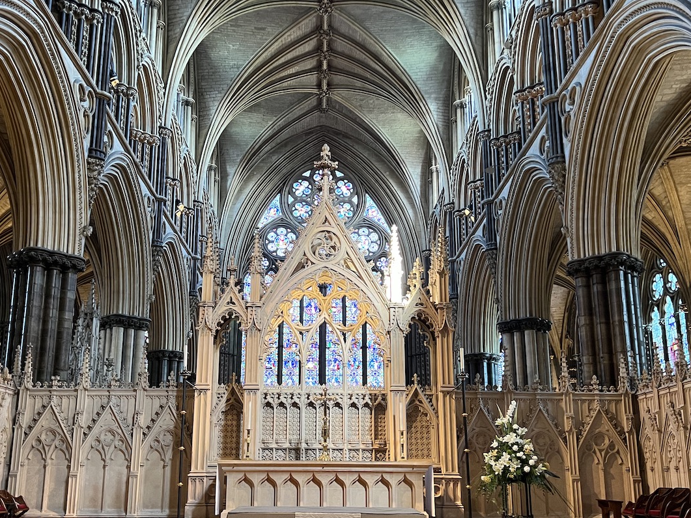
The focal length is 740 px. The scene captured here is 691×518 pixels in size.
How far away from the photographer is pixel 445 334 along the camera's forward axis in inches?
445

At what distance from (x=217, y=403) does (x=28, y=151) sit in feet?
22.0

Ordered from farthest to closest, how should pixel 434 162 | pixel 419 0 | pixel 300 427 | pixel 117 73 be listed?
pixel 434 162
pixel 419 0
pixel 117 73
pixel 300 427

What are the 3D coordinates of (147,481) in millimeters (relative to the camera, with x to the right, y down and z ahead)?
(-3323, 3743, 12163)

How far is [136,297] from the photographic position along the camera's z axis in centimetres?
2060

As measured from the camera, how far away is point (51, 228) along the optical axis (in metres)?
14.6

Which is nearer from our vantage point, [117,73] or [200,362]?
[200,362]

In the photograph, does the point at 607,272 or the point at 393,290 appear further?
the point at 607,272

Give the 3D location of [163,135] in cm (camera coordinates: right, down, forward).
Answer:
(-562, -381, 2278)

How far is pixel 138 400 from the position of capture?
12410 millimetres

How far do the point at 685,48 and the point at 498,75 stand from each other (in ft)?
30.7

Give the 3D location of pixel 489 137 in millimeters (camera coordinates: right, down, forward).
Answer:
(4276, -3606, 22414)

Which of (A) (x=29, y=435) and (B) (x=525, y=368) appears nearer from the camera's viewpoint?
(A) (x=29, y=435)

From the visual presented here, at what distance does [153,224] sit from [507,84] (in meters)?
10.9

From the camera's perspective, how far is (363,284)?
1131 centimetres

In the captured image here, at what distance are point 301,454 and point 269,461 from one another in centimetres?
128

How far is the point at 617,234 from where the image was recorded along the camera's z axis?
15352 millimetres

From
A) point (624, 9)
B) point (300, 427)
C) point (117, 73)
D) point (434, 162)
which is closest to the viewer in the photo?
point (300, 427)

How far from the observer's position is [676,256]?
2253cm

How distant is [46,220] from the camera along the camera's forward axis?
14.6m

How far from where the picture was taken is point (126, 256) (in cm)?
2022

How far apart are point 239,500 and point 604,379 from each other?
26.0 feet

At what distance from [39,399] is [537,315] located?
528 inches
